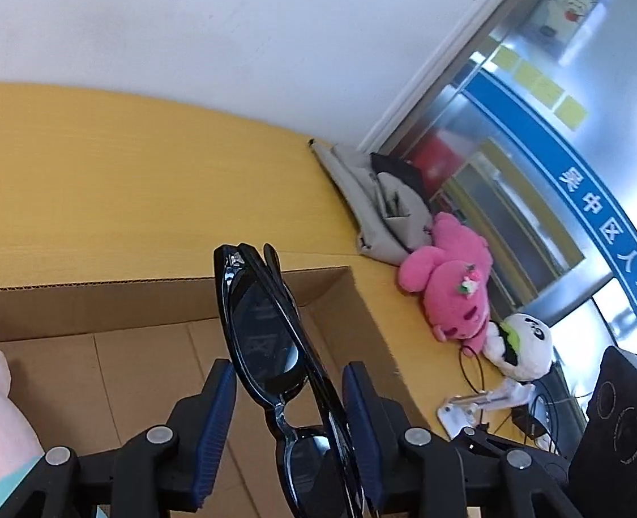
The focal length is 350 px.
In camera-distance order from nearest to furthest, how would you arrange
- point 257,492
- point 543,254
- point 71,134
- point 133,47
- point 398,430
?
point 398,430
point 257,492
point 71,134
point 133,47
point 543,254

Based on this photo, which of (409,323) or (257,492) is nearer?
(257,492)

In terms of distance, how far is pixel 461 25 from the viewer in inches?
28.49

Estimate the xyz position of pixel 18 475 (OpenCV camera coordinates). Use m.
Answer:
(-0.145, 0.105, 0.097)

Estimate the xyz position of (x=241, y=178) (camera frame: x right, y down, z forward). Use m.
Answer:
(-0.125, -0.134, 0.553)

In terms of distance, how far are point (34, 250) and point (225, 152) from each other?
1.247 feet

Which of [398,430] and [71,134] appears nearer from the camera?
[398,430]

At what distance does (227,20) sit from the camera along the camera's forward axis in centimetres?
51.7

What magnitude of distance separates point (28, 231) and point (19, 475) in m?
0.27

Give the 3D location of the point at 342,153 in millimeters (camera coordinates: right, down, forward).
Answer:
(59, -248, 798)

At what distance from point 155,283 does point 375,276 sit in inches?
16.43

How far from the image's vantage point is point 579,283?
2.159 ft

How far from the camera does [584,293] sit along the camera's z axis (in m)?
0.65

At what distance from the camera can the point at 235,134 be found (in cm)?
64.4

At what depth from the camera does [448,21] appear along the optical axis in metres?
0.70

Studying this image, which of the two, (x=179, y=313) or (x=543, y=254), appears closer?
(x=179, y=313)

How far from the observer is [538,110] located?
70.9 centimetres

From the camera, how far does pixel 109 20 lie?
1.330 feet

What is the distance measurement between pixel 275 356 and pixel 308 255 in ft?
1.32

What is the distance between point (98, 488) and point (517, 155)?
3.179ft

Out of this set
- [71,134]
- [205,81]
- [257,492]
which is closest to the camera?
[257,492]

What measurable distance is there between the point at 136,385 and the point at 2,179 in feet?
1.00

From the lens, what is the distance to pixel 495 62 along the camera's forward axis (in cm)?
78.0
